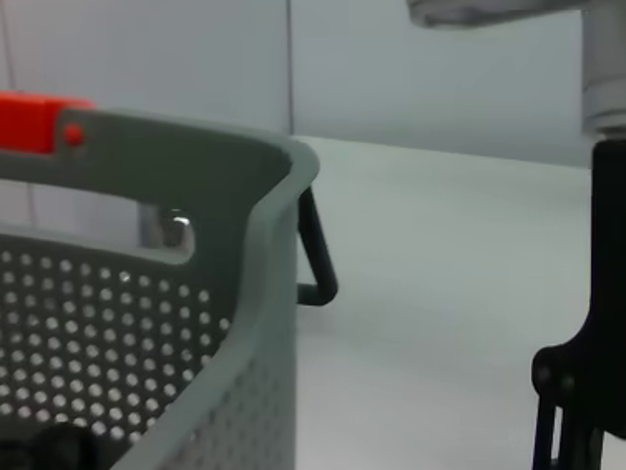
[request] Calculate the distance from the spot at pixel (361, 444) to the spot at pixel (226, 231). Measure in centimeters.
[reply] 17.2
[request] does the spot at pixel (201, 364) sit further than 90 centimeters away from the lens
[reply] no
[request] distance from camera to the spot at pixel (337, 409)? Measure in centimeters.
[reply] 55.9
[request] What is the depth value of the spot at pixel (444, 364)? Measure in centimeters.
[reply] 59.8
